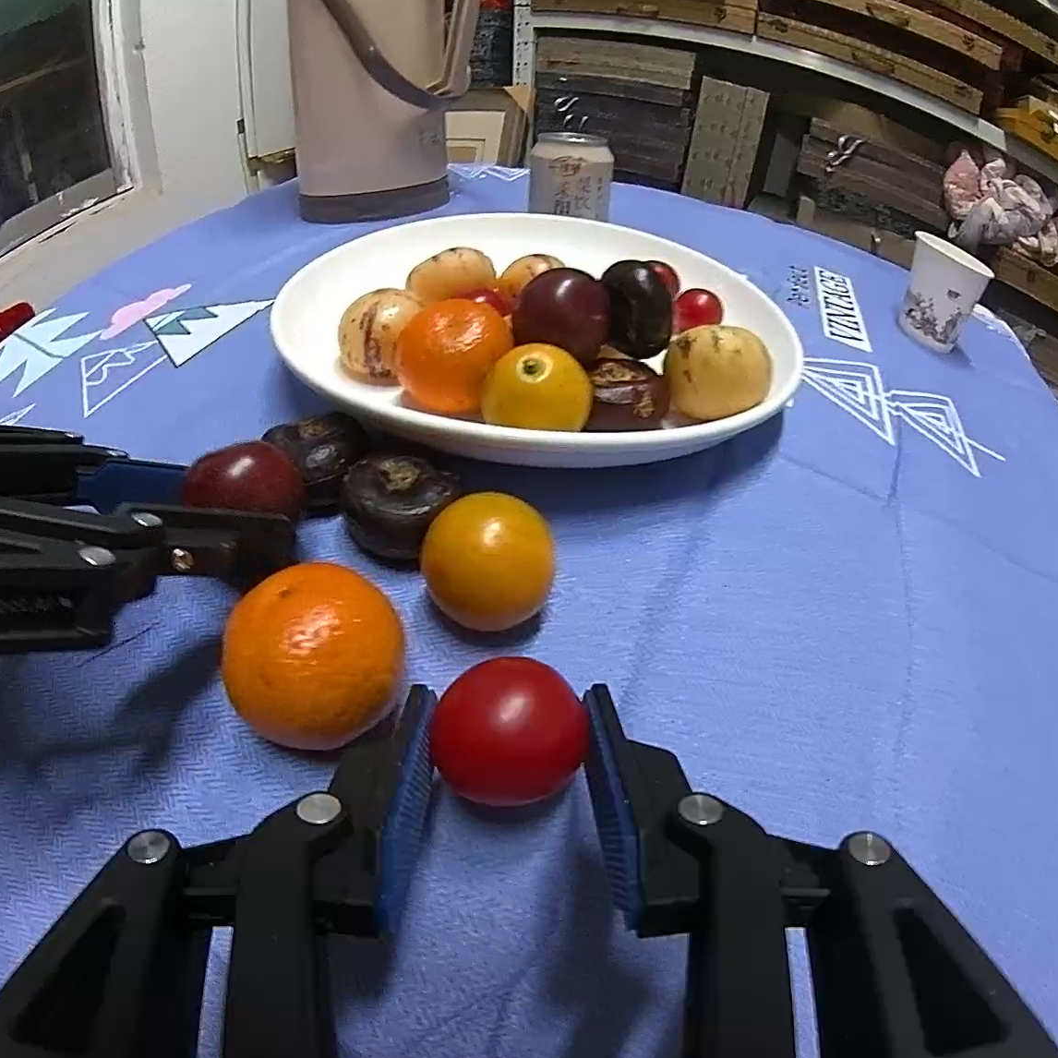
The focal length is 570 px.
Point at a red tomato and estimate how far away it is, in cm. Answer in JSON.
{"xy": [507, 731], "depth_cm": 10.0}
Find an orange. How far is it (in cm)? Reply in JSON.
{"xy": [312, 644], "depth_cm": 11.6}
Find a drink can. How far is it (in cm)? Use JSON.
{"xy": [569, 164], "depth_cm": 34.0}
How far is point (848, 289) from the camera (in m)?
0.39
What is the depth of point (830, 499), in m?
0.21
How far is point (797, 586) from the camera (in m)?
0.18
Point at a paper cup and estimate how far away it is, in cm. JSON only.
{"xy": [948, 282], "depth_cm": 28.7}
